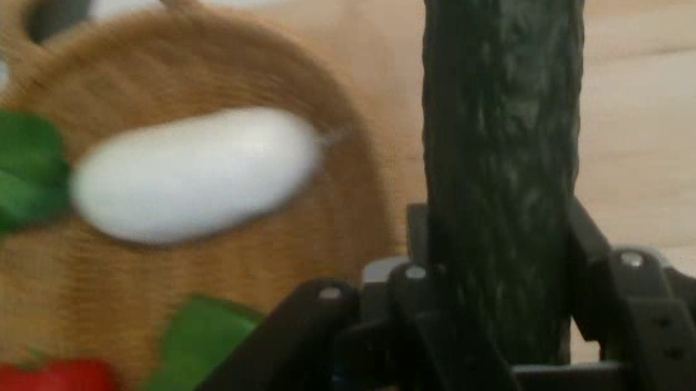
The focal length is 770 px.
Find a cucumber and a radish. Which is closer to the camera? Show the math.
Cucumber: pixel (507, 93), depth ≈ 14.5 cm
Radish: pixel (191, 174), depth ≈ 37.2 cm
Depths: 14.5 < 37.2
Closer to the camera: cucumber
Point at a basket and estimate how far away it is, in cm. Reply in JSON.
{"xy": [254, 55], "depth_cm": 39.5}
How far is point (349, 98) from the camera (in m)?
0.342
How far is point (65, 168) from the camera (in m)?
0.430
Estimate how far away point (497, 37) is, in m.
0.144
